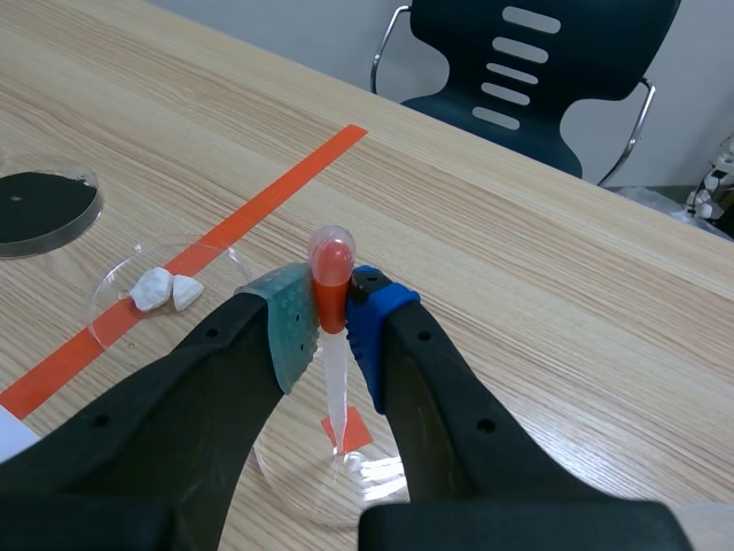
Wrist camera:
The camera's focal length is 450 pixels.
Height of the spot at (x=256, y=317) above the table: 0.152 meters
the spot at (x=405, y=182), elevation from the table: 0.000 meters
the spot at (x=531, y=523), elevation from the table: 0.181 meters
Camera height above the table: 0.228 meters
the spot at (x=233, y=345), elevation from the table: 0.155 meters
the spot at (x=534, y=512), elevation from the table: 0.182 meters
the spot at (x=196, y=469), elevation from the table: 0.150 meters
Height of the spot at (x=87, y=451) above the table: 0.169 meters
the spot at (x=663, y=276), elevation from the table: 0.000 meters
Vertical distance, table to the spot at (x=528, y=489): 0.176 meters
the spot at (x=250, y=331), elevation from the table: 0.152 meters
